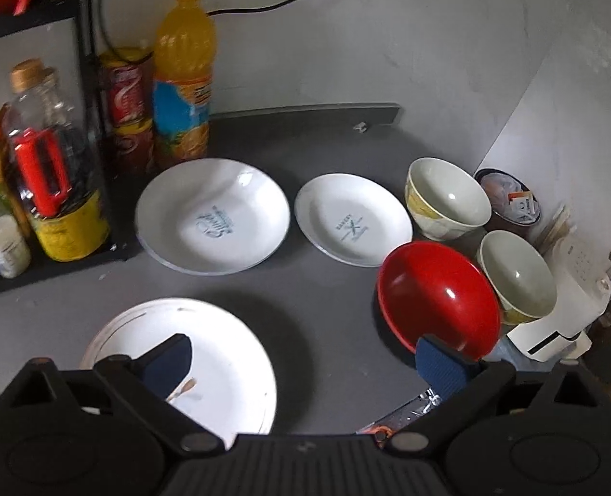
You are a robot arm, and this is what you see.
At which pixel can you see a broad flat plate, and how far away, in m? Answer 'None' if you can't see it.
(x=222, y=355), 0.371 meters

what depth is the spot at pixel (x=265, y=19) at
Approximately 0.457 meters.

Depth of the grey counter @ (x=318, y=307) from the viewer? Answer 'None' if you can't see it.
The grey counter @ (x=318, y=307) sits about 0.451 meters away.

